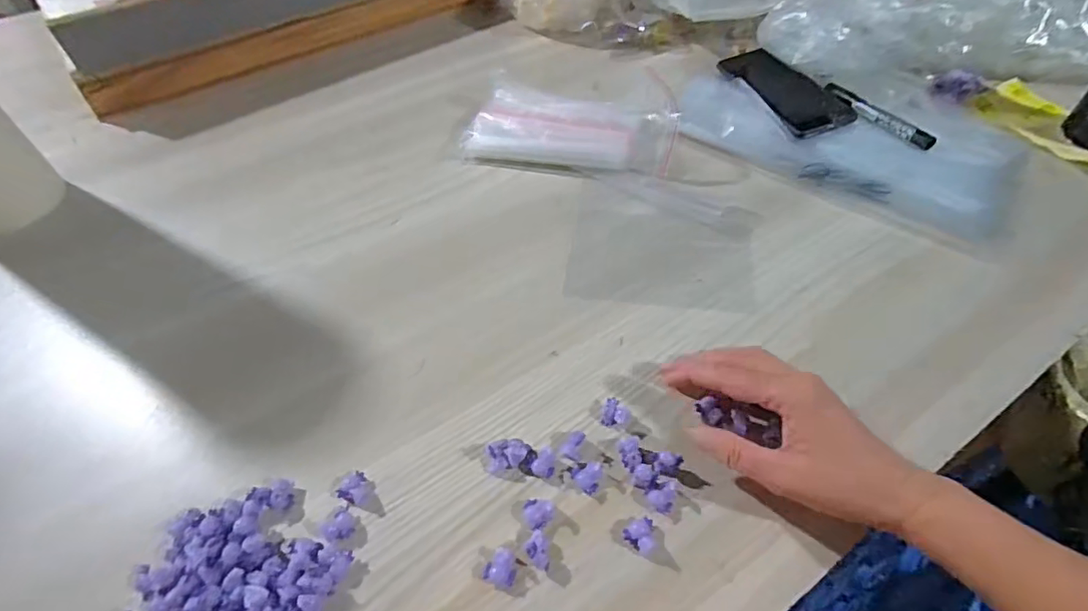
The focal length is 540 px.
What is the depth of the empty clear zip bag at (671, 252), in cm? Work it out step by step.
Edge pixels: (571, 246), (752, 261)
Actual size across the view ≈ 16.2 cm
Size in pixels = √((752 - 571)² + (261 - 246)²) = 182 px
Distance from the camera = focal length · actual size / size in pixels = 540 · 16.2 / 182 = 48.1 cm
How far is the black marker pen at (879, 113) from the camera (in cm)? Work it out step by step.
Edge pixels: (824, 87), (933, 146)
Actual size across the view ≈ 13.2 cm
Size in pixels = √((933 - 824)² + (146 - 87)²) = 124 px
Distance from the camera = focal length · actual size / size in pixels = 540 · 13.2 / 124 = 57.5 cm
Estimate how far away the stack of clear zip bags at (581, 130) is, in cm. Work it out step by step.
Edge pixels: (472, 120), (674, 139)
Actual size across the view ≈ 20.6 cm
Size in pixels = √((674 - 472)² + (139 - 120)²) = 203 px
Distance from the camera = focal length · actual size / size in pixels = 540 · 20.6 / 203 = 54.8 cm
